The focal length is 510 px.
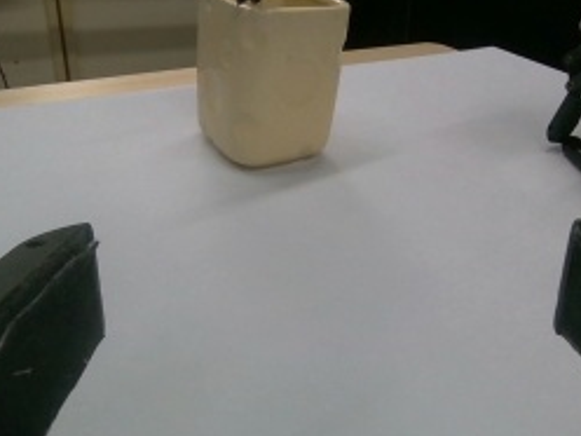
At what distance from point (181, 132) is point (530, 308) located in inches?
10.54

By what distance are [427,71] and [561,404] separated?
0.445 metres

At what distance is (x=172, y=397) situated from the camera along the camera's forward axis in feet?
0.646

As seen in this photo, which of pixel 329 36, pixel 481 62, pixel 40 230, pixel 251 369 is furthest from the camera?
pixel 481 62

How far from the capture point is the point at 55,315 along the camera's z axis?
0.252 feet

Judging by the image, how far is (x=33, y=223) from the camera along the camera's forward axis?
27.7 cm

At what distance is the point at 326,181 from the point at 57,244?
274mm

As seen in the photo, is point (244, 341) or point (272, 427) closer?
point (272, 427)

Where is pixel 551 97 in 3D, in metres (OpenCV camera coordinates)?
(0.283, -0.131, 0.553)

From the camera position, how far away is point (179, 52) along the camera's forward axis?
161.1 cm

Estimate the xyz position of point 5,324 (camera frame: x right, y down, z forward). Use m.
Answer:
(-0.037, 0.014, 0.065)

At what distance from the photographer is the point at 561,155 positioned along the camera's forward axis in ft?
1.400

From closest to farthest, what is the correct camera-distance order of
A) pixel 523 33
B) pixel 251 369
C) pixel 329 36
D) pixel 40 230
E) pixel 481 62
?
pixel 251 369
pixel 40 230
pixel 329 36
pixel 481 62
pixel 523 33

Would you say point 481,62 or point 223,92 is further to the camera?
point 481,62

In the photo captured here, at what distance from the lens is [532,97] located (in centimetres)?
54.7

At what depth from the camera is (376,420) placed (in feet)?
0.652

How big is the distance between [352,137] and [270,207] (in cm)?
13.0

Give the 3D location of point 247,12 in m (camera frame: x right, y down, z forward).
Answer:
(-0.025, -0.117, 0.287)

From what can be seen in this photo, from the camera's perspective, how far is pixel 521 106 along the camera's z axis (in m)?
0.515

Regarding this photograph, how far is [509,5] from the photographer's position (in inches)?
46.98

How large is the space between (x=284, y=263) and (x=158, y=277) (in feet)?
0.217

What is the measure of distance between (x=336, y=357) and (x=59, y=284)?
0.536 feet

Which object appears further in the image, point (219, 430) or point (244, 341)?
point (244, 341)
